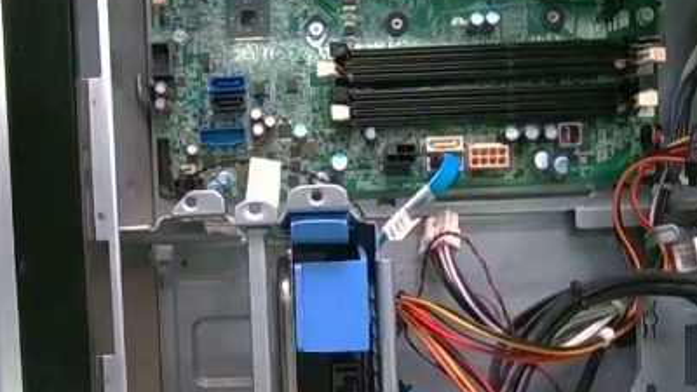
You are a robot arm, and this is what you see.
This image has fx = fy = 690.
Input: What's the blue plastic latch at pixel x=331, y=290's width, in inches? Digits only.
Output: 0.8
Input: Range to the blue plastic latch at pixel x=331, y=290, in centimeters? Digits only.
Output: 19.8
